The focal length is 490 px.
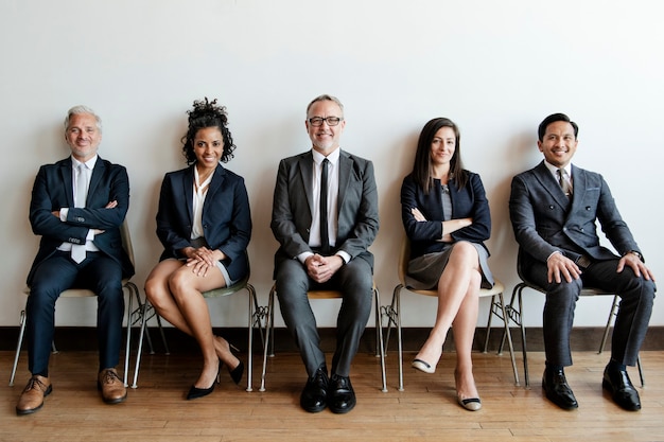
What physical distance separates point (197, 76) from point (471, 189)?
1805mm

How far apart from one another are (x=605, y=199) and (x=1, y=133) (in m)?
3.73

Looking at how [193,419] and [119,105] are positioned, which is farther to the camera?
[119,105]

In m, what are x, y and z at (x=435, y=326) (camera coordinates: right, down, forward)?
(0.53, 0.54, 2.48)

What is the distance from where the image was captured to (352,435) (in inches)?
86.2

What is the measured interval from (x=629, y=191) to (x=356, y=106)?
183cm

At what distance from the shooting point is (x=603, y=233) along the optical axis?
3.12m

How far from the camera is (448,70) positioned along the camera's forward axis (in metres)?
3.00

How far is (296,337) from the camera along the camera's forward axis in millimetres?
2494

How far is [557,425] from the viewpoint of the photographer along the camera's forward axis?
2.27 m

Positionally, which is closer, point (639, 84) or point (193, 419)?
point (193, 419)

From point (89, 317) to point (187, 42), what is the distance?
1881mm

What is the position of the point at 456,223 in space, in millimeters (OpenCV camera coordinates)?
(725, 12, 2832)

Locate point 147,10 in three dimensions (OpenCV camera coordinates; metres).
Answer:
(-1.12, -1.28, 2.96)

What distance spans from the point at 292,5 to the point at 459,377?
2336mm

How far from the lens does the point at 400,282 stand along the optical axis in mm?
3172

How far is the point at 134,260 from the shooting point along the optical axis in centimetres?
309

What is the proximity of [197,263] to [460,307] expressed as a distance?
4.68 ft

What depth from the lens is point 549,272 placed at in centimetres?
259

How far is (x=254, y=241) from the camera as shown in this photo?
3.13 m
